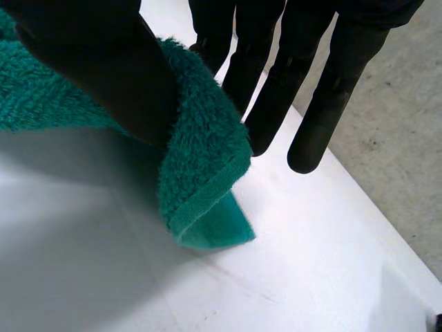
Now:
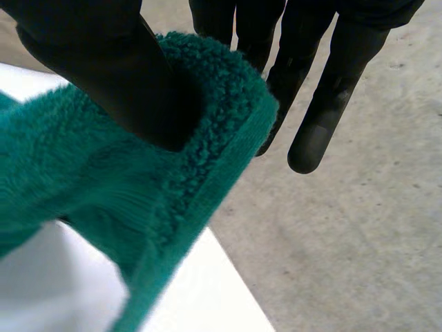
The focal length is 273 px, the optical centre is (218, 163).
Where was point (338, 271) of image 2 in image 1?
out of view
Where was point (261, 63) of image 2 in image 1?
on the gripper
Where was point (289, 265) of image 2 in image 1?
out of view
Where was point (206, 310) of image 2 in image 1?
[383, 257]
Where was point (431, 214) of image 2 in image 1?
out of view
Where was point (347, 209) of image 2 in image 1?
out of view
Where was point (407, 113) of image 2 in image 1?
out of view
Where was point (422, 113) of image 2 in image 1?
out of view
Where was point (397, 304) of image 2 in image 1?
out of view
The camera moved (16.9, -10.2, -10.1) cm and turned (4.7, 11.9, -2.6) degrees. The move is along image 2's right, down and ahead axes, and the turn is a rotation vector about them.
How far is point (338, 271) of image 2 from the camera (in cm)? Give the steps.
In image 1: out of view, so can't triangulate
Depth by eye ≈ 60.0 cm
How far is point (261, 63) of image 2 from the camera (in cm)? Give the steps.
In image 1: it moves with the camera, so can't triangulate
Depth by eye ≈ 14.7 cm
